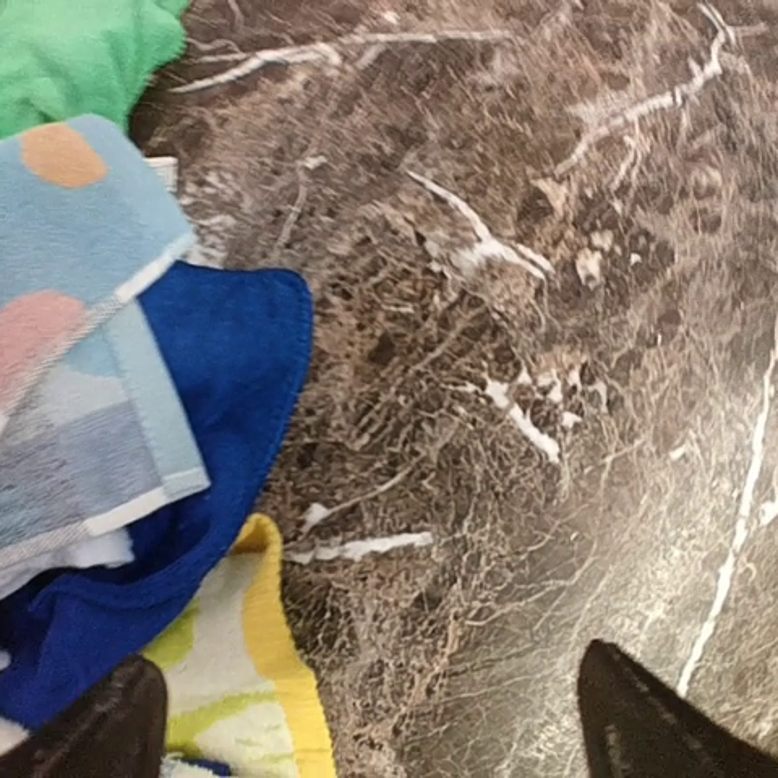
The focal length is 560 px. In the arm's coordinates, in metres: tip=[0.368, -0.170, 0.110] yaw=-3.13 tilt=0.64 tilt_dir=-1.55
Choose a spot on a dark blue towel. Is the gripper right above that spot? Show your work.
Dark blue towel: pixel (232, 331)
Where the gripper would land: (373, 604)
Error right in the picture: about -0.050 m
Error up in the picture: about 0.098 m
Picture right, in the arm's axes = (cos(yaw), sin(yaw)) = (cos(-3.13), sin(-3.13)) = (-1.000, -0.012)
Picture up, in the arm's axes = (-sin(yaw), cos(yaw)) = (0.012, -1.000)
Move = error right * picture right + error up * picture up = -0.050 * (-1.000, -0.012) + 0.098 * (0.012, -1.000) = (0.051, -0.097) m
New position = tip + move = (0.368, -0.170) + (0.051, -0.097) = (0.419, -0.267) m
Length of the move = sqrt(0.051^2 + (-0.097)^2) = 0.110 m
Lined up (within 0.02 m)? 0.110 >= 0.02, so no
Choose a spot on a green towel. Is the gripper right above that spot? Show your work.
Green towel: pixel (34, 64)
Where the gripper would land: (373, 604)
Error right in the picture: about -0.154 m
Error up in the picture: about 0.230 m
Picture right, in the arm's axes = (cos(yaw), sin(yaw)) = (cos(-3.13), sin(-3.13)) = (-1.000, -0.012)
Picture up, in the arm's axes = (-sin(yaw), cos(yaw)) = (0.012, -1.000)
Move = error right * picture right + error up * picture up = -0.154 * (-1.000, -0.012) + 0.230 * (0.012, -1.000) = (0.157, -0.228) m
New position = tip + move = (0.368, -0.170) + (0.157, -0.228) = (0.525, -0.398) m
Length of the move = sqrt(0.157^2 + (-0.228)^2) = 0.277 m
Lined up (within 0.02 m)? 0.277 >= 0.02, so no
